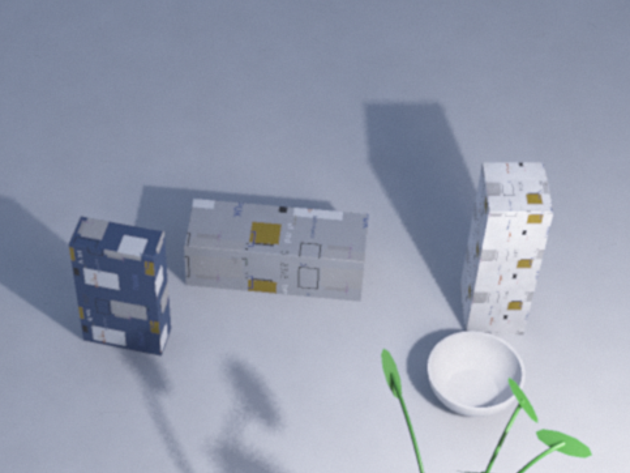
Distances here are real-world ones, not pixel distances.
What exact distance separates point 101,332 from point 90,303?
0.05m

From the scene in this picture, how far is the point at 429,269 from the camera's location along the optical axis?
65.04 inches

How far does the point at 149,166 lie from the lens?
1.75 m

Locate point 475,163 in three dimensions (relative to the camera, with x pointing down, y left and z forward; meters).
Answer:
(-0.090, -0.199, 1.767)

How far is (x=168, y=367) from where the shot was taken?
1.55 metres

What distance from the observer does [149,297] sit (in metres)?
1.48

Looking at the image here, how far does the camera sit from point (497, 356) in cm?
154.6

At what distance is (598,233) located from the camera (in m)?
1.70

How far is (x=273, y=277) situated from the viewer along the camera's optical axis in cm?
159.9

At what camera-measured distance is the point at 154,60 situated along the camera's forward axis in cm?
187.4

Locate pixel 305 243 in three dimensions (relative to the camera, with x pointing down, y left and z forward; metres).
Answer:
(0.008, 0.010, 1.579)

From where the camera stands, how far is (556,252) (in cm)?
167.6

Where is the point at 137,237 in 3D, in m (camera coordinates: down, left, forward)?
(0.001, 0.183, 1.450)
